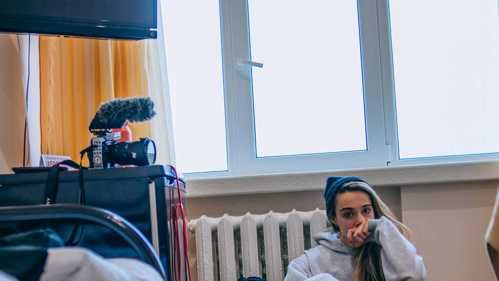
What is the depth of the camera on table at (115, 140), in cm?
190.6
